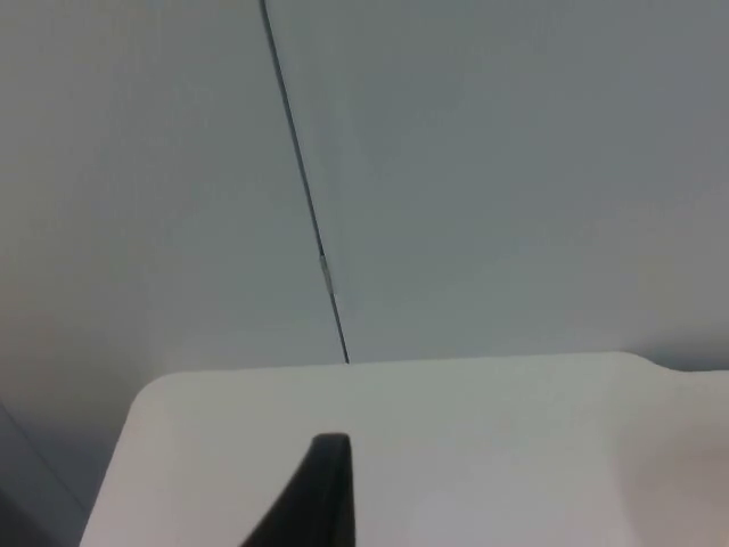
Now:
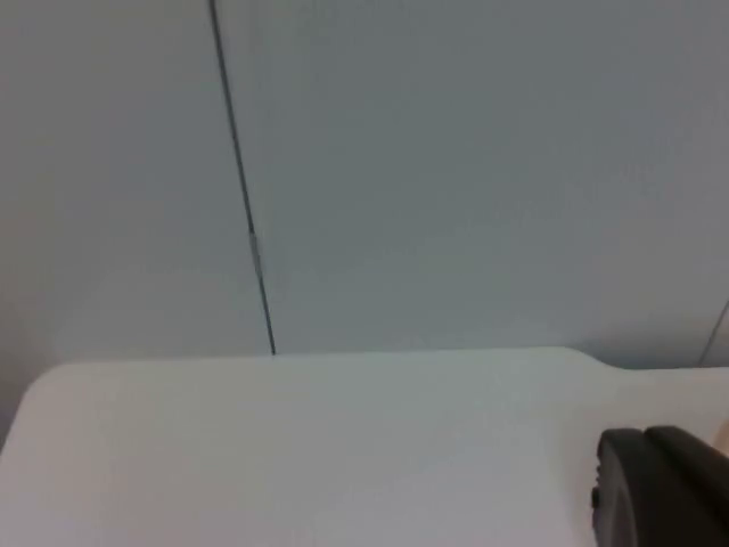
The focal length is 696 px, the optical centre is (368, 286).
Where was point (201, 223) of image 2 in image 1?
[277, 248]
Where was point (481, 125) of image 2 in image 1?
[519, 151]
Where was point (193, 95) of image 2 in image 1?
[267, 139]
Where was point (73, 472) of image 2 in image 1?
[176, 467]
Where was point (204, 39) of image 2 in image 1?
[274, 93]
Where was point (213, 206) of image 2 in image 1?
[287, 232]
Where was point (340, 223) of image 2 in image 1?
[398, 243]
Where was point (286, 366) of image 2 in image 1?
[358, 373]
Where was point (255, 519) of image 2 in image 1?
hidden
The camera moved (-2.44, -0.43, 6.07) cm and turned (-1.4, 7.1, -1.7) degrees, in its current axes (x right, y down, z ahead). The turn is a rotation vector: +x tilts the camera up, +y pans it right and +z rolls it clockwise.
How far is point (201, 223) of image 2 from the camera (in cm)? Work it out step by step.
Match in image 1: (277, 248)
Lens distortion: small
Without the rotation = (277, 248) rotated by (1.4, -7.1, 1.7) degrees = (189, 226)
Parallax in x = 189 − 201 = -12 px
Pixels from centre = 189 − 368 = -179 px
Depth = (focal length × move right − pixels from centre × move ahead) / parallax = (696 × (-2.44) − (-179) × 6.07) / (-12) = (-1698.24 − (-1086.53)) / (-12) = -611.71 / (-12) = 51.0 cm
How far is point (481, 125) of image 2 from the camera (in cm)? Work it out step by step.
Match in image 1: (519, 151)
Lens distortion: small
Without the rotation = (519, 151) rotated by (1.4, -7.1, 1.7) degrees = (435, 139)
Parallax in x = 435 − 481 = -46 px
Pixels from centre = 435 − 368 = 67 px
Depth = (focal length × move right − pixels from centre × move ahead) / parallax = (696 × (-2.44) − 67 × 6.07) / (-46) = (-1698.24 − 406.69) / (-46) = -2104.93 / (-46) = 45.8 cm
